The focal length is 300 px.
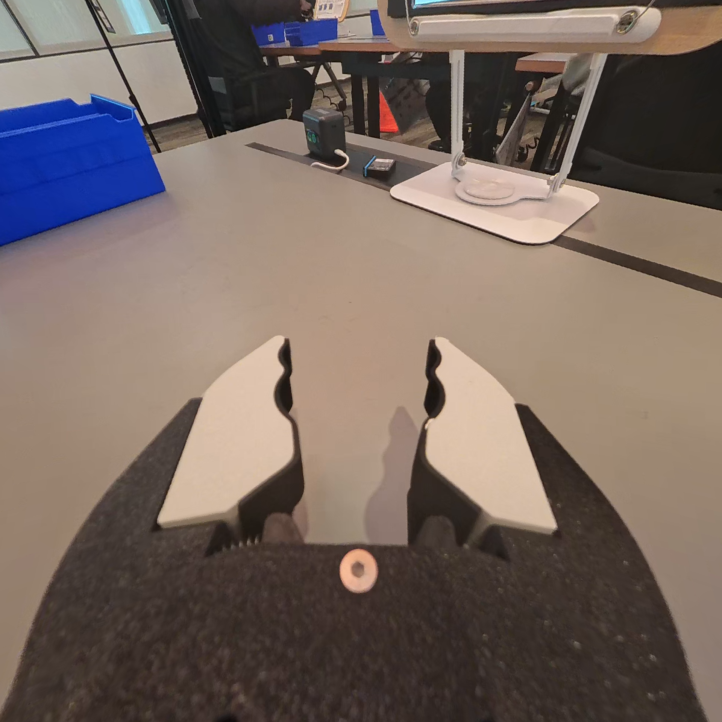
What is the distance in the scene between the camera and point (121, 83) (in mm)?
3484

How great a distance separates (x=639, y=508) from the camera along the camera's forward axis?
157mm

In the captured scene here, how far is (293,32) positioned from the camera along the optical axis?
75.30 inches

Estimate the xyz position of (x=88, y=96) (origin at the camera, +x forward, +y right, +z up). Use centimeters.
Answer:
(335.3, -302.0, 293.3)

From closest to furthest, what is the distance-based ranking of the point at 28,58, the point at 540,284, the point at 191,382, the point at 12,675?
1. the point at 12,675
2. the point at 191,382
3. the point at 540,284
4. the point at 28,58

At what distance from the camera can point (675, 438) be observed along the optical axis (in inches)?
7.06

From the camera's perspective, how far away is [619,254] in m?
0.300

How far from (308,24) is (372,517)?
9.151 ft

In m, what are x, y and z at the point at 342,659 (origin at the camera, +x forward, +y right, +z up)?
(0.040, -0.002, -0.040)

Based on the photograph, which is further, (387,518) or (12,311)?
(12,311)

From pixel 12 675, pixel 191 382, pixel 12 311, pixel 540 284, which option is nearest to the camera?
pixel 12 675

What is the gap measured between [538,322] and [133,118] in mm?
555

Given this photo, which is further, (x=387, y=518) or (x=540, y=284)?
(x=540, y=284)

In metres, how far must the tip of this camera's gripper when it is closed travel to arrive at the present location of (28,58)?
5.312

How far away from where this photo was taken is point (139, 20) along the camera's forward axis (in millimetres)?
3434

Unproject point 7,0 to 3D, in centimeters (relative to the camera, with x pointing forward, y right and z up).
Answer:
(281.6, -328.4, 335.0)

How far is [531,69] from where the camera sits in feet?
3.813

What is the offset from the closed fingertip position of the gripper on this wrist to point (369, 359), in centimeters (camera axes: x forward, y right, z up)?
(9.0, 0.7, -0.8)

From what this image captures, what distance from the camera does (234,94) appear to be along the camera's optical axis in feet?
6.419

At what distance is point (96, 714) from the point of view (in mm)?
36

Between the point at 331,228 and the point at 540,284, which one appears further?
the point at 331,228

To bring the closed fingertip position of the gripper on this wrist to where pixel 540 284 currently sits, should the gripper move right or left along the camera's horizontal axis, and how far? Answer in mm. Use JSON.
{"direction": "right", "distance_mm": 166}

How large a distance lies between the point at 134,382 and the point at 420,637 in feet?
0.865

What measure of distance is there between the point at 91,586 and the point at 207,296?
28.6 cm

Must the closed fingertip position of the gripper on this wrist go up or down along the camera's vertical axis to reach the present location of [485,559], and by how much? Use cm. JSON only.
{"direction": "down", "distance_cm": 4.3}

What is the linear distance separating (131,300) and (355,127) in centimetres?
270.1

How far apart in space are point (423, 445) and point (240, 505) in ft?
0.145
